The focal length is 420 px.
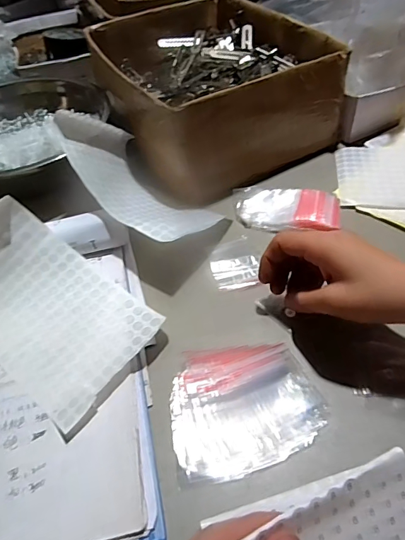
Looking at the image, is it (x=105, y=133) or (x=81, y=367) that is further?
(x=105, y=133)

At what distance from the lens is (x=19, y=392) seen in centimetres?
35.6

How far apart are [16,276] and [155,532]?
268mm

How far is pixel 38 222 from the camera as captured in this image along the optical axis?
0.429 meters

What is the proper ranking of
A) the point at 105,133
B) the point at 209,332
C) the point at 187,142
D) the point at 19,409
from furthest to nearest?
the point at 105,133 > the point at 187,142 > the point at 209,332 > the point at 19,409

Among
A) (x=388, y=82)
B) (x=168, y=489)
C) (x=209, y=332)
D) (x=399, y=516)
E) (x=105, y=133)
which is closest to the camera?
(x=399, y=516)

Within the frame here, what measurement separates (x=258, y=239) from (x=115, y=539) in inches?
11.85

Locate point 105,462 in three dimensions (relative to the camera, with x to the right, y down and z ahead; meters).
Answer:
(-0.072, 0.143, 0.313)

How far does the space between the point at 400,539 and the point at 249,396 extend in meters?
0.133

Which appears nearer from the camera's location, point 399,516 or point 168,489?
point 399,516

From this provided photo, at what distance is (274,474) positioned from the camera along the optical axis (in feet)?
1.005

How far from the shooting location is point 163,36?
2.143 feet

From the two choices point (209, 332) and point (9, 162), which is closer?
point (209, 332)

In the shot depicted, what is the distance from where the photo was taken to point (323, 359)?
0.361 meters

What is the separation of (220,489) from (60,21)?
34.35 inches

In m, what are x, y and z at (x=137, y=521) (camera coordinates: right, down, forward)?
(-0.044, 0.171, 0.286)

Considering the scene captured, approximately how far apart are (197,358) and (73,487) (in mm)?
134

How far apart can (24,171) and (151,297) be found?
0.250 m

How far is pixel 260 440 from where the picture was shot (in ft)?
1.047

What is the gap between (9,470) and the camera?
31.4 cm

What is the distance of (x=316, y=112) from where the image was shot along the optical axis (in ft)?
1.721

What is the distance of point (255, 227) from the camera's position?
1.555ft

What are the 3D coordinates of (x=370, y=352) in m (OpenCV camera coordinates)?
(0.148, 0.073, 0.366)
